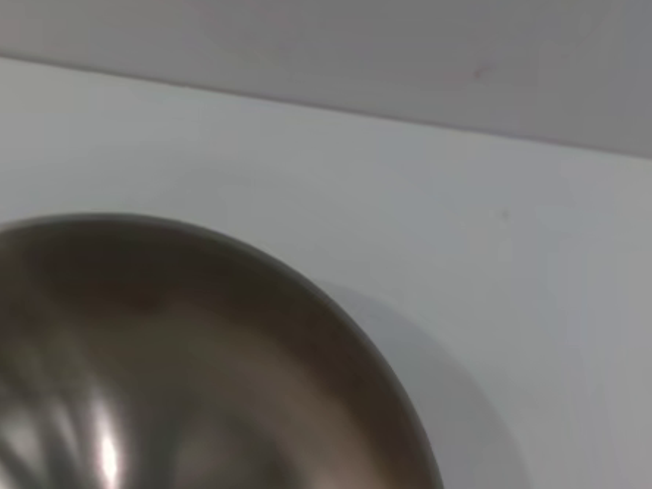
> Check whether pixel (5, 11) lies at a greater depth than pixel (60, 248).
yes
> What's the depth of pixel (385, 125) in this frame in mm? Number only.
407
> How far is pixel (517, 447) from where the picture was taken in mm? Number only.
320
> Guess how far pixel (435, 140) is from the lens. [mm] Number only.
401
